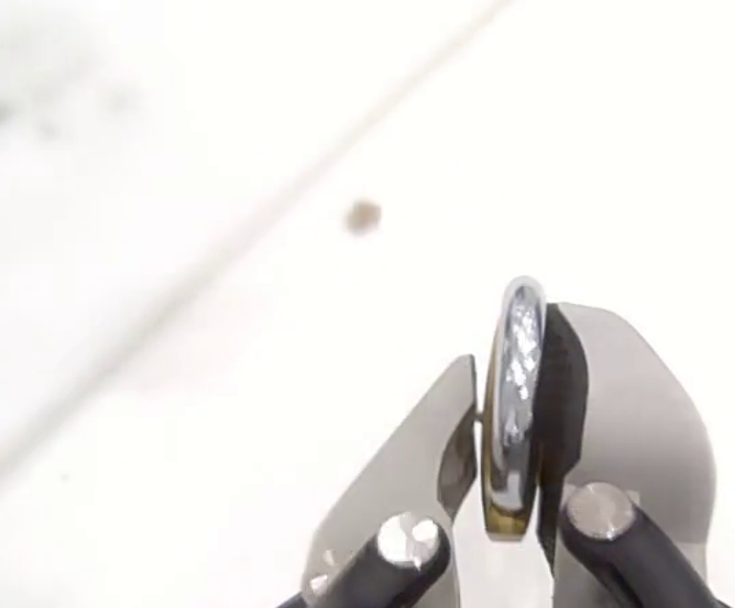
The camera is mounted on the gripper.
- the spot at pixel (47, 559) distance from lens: 20.0 cm
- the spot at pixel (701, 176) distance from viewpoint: 21.4 cm
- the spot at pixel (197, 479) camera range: 20.1 cm
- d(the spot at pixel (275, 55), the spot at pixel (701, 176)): 16.4 cm
